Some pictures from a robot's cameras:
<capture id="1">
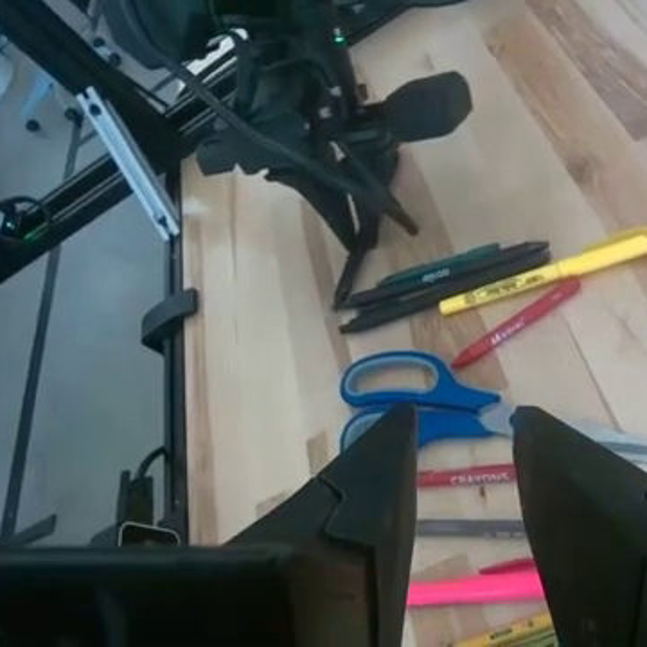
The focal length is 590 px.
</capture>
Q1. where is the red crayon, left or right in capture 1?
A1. right

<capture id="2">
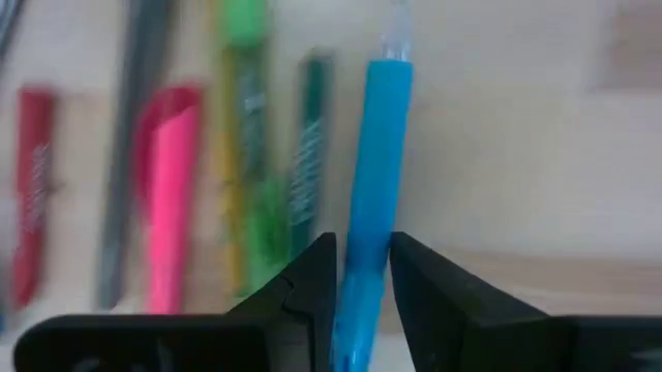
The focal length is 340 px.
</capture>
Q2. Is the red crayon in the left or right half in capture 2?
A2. left

